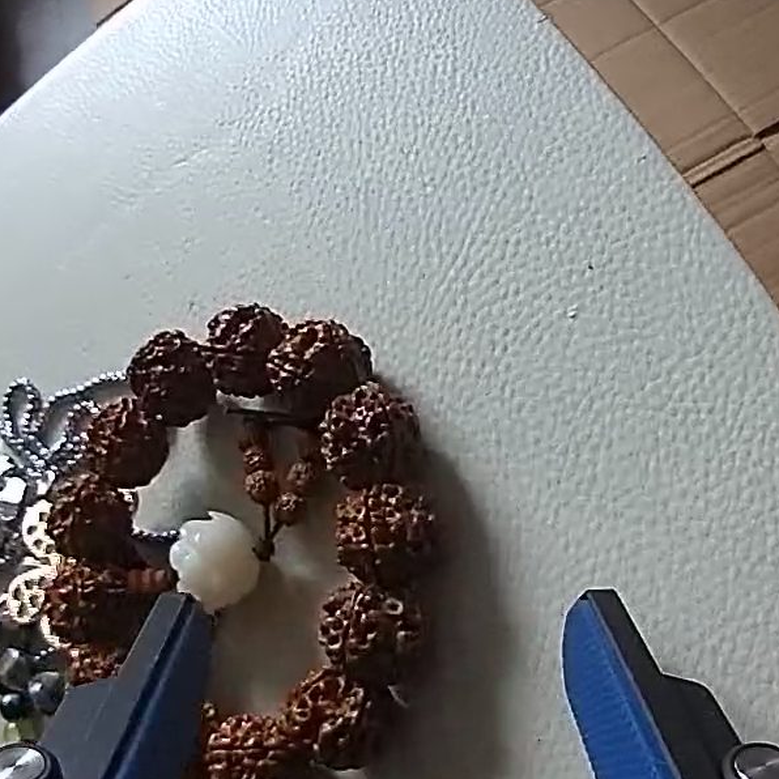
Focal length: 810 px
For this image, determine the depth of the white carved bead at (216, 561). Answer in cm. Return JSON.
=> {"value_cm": 14.9}
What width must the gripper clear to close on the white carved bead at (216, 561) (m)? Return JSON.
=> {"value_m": 0.017}
